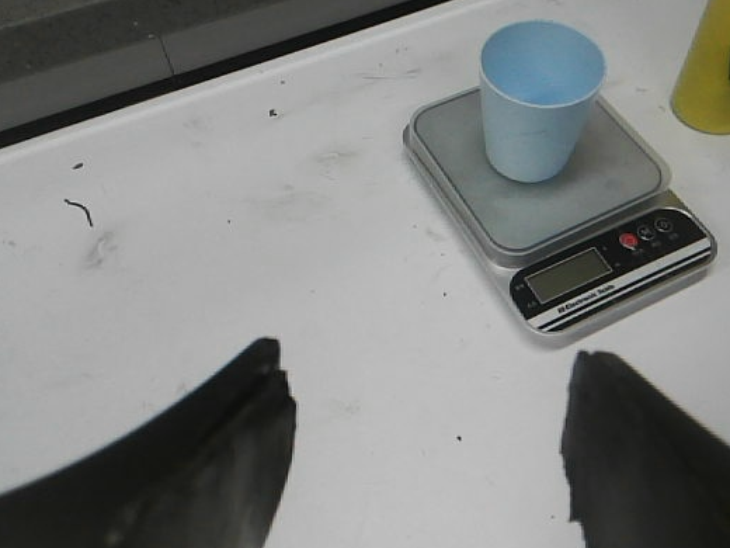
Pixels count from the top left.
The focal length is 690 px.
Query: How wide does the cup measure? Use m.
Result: ~0.066m.
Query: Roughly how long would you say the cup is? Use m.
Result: ~0.100m.
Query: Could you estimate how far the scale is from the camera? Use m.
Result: ~0.450m.
